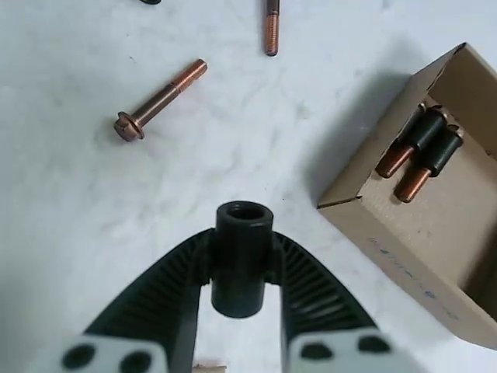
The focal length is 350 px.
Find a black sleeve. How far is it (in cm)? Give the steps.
Position in the image: (239, 272)
Endpoints: (244, 201), (244, 318)
Size in the image = 318 − 201 = 117 px
Actual size ≈ 4.3 cm
Depth = focal length × actual size / size in the image = 350 × 4.3 / 117 = 12.9 cm
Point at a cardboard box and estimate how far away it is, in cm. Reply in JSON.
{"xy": [455, 256], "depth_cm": 27.0}
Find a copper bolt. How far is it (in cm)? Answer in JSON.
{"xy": [159, 100], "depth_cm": 21.9}
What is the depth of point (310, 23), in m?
0.267
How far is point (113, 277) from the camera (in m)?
0.205
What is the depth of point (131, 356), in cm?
7.3
